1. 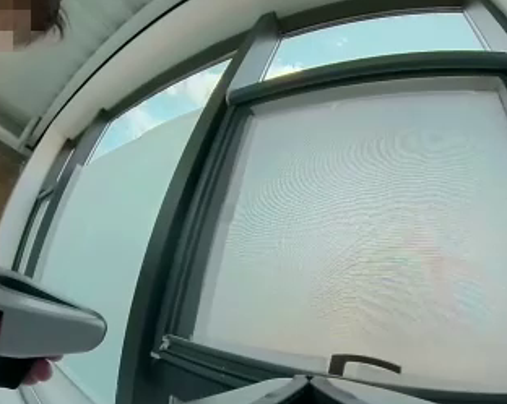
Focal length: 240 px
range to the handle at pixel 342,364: 331 millimeters
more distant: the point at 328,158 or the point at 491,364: the point at 328,158
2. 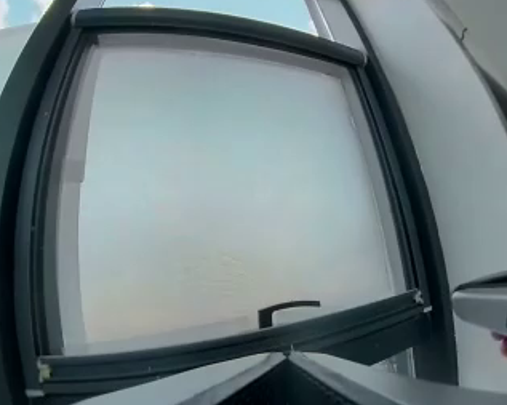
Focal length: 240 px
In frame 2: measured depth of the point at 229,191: 523 millimeters
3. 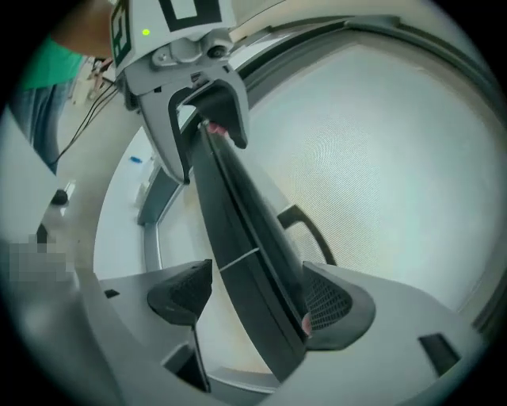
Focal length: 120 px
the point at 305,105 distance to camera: 239 millimeters
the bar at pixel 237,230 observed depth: 174 millimeters
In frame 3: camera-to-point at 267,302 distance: 126 millimeters
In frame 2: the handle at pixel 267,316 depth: 416 millimeters
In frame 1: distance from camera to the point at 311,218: 550 millimeters
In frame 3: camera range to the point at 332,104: 200 millimeters
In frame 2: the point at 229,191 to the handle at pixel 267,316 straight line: 269 millimeters
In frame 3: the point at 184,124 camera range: 354 millimeters
